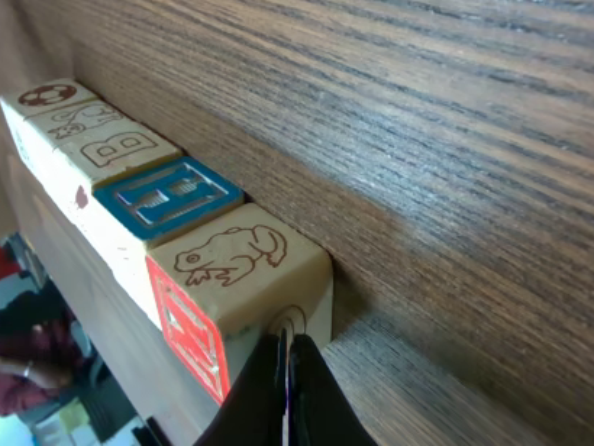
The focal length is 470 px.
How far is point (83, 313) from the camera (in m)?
0.46
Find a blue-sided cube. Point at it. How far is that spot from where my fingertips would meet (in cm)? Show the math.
Where the fingertips would meet: at (285, 356), depth ≈ 9.5 cm
Blue-sided cube: at (173, 197), depth ≈ 11.8 cm
Forward = object depth - fingertip depth = 11.8 - 9.5 = 2.3 cm
Right of the fingertips ≈ -2.8 cm
Down from the fingertips ≈ -3.1 cm
Straight-line distance = √(forward² + right² + down²) = √(2.3² + (-2.8)² + (-3.1)²) = 4.8 cm
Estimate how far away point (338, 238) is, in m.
0.10
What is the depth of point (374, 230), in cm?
8.7
